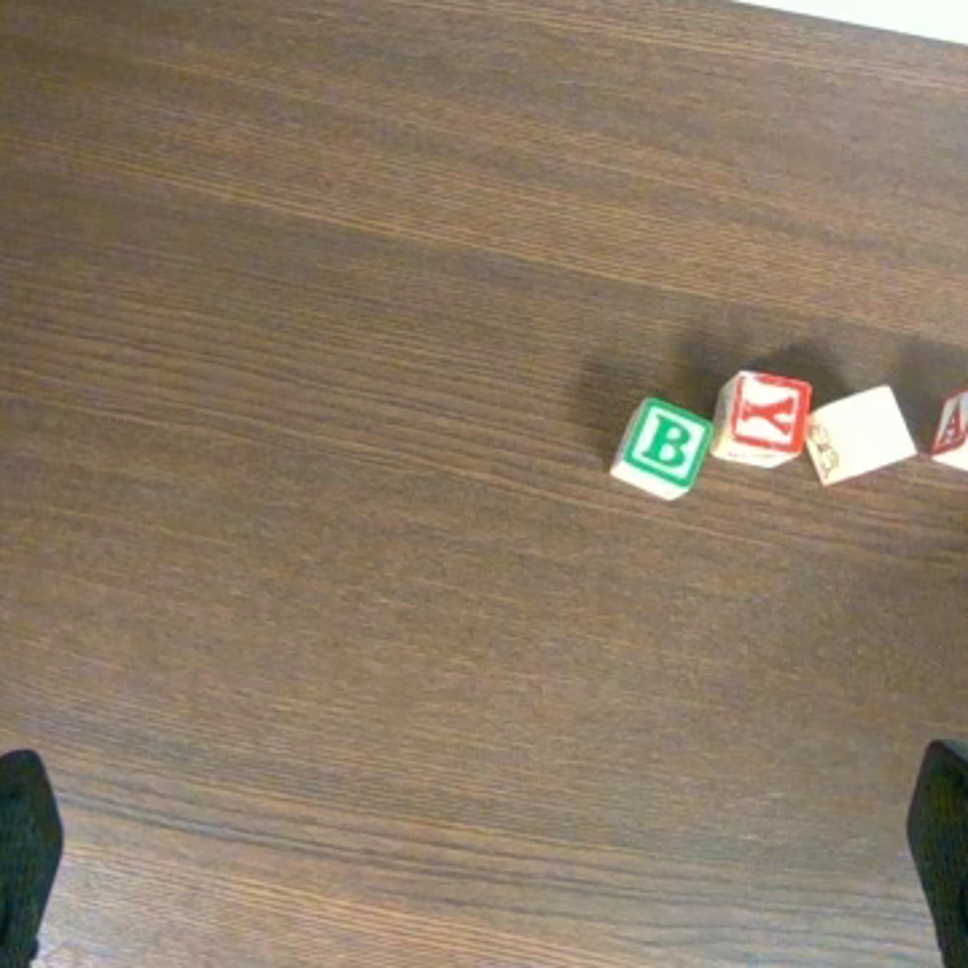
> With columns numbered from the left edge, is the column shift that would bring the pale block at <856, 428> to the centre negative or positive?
negative
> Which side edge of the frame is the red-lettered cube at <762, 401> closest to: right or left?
right
